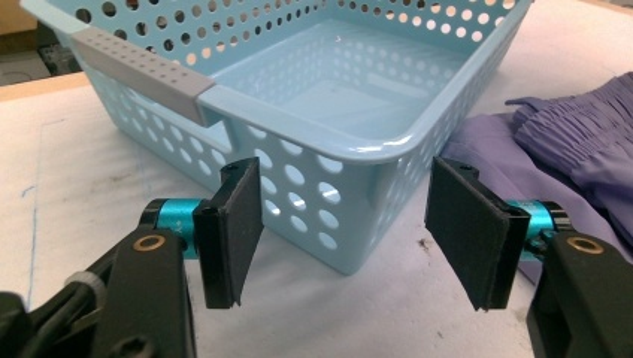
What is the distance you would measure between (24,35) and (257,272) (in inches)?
85.41

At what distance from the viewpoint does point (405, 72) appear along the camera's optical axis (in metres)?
0.296

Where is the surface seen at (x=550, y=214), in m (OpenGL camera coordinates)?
(0.057, -0.008, -0.078)

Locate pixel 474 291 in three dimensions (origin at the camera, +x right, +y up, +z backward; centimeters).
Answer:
(4.0, -2.9, -8.2)

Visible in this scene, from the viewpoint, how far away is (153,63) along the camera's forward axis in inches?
4.97

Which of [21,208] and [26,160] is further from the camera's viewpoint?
[26,160]

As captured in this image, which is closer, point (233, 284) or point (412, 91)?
point (233, 284)

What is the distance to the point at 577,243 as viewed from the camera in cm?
6.7

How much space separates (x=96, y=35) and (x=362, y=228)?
15.6cm

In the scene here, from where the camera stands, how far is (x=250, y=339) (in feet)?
0.431

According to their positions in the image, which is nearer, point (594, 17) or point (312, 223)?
point (312, 223)

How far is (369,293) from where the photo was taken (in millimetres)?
146

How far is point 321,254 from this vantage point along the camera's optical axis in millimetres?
154

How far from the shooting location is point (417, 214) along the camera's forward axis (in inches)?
7.03

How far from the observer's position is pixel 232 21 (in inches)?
11.25

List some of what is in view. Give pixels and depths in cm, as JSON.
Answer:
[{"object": "handle", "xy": [142, 70], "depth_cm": 12.2}]

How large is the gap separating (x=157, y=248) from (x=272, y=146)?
0.050 m

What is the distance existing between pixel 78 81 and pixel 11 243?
0.569 ft
